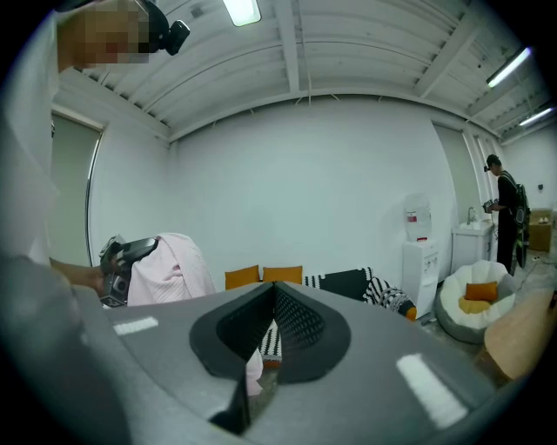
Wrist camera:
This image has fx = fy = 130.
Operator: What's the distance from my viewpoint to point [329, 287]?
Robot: 119.6 cm
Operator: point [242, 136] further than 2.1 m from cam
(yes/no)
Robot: no
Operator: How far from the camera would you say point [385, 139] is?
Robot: 116.8 cm
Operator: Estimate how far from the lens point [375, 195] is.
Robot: 120.6 cm
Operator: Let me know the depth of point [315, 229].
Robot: 133.4 cm
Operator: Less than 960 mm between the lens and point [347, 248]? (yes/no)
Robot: no
